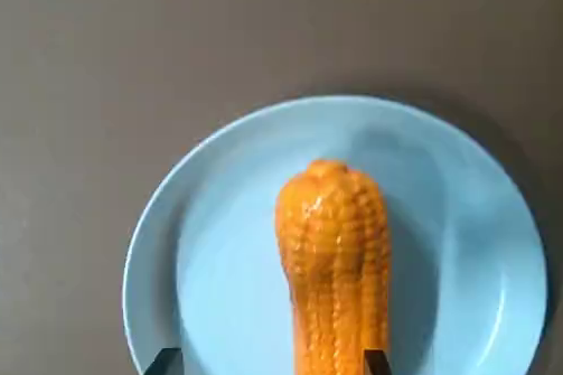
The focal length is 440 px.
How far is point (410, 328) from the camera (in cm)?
20.8
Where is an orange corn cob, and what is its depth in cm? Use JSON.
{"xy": [332, 275], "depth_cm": 15.8}
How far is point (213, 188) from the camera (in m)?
0.192
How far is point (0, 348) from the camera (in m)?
0.216
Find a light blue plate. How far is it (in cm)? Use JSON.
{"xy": [219, 275], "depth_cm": 20.3}
